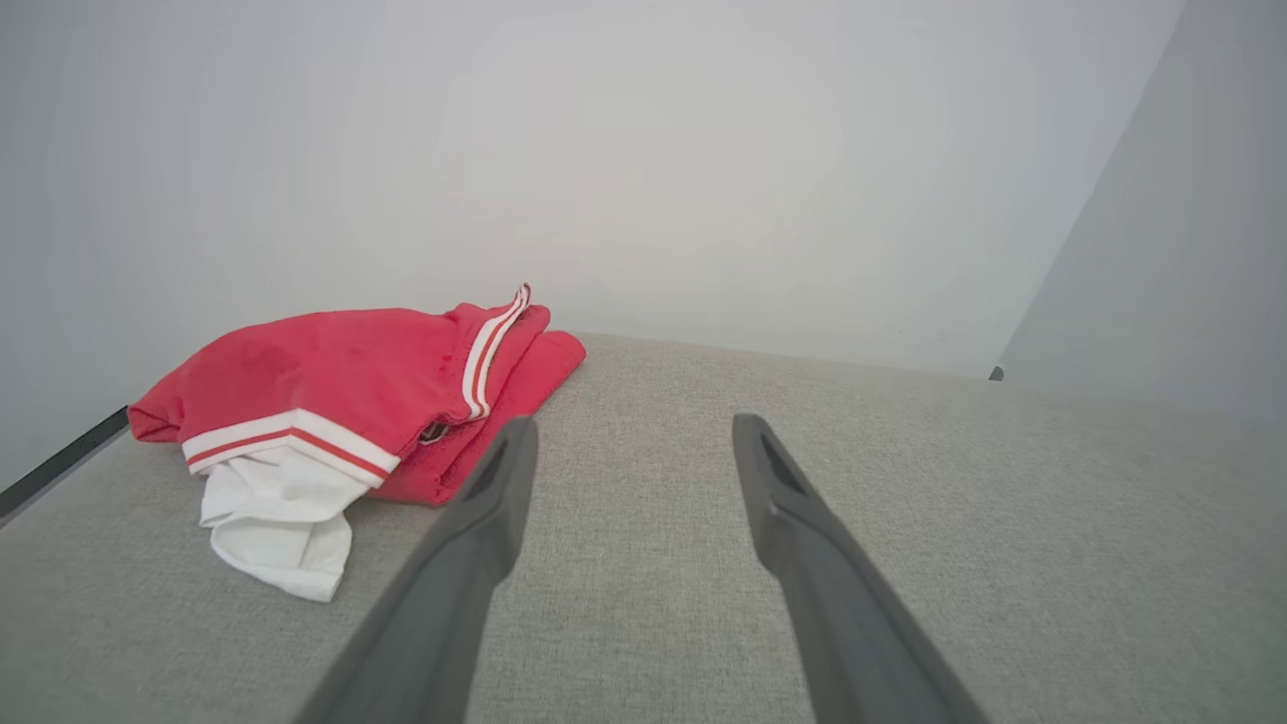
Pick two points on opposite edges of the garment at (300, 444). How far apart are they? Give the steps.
True size ≈ 19.7 cm
Edge pixels: (202, 526), (468, 304)
Size in pixels = √((468 − 202)² + (526 − 304)²) = 346 px
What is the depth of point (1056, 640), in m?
0.225
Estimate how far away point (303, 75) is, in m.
0.553
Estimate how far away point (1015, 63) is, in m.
0.558
